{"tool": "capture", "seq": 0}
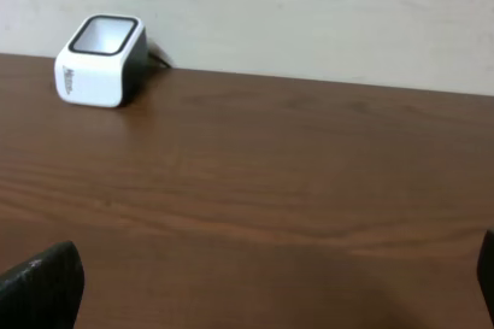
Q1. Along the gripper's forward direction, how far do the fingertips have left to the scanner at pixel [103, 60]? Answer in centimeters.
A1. 39.0 cm

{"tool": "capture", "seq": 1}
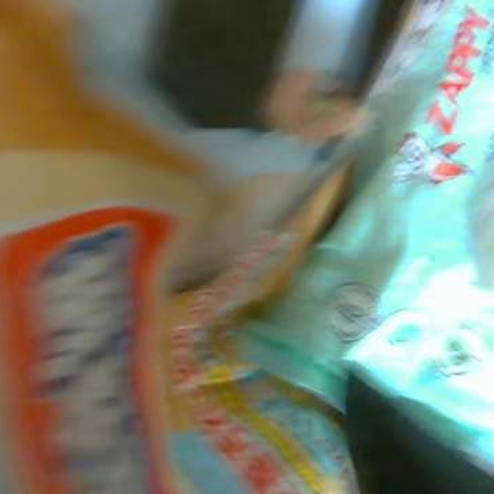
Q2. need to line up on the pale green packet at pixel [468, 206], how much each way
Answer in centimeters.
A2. Right by 7.3 cm, then up by 3.2 cm

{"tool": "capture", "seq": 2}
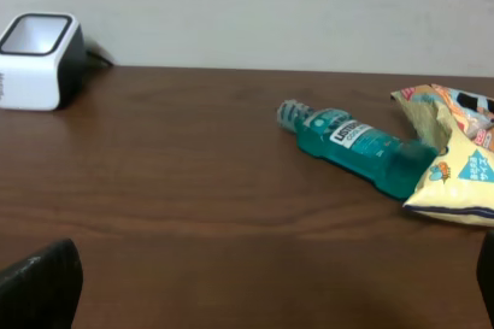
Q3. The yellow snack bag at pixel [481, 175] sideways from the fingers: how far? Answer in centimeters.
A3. Right by 16.9 cm

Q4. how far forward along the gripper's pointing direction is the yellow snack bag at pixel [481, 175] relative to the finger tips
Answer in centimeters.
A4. 20.1 cm

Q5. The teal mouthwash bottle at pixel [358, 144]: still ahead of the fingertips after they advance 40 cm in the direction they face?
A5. No

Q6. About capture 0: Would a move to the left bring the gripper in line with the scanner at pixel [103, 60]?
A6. Yes

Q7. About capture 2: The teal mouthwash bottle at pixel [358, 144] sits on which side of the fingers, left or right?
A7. Right

